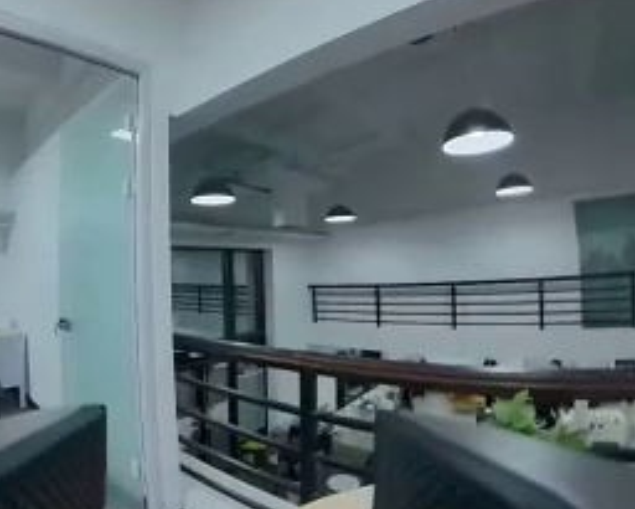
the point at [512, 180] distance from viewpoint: 16.7 feet
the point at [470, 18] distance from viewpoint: 3.8 feet
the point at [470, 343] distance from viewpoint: 22.0 feet
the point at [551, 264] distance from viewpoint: 19.4 feet
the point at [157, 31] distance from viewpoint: 5.6 feet
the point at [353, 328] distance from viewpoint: 25.8 feet
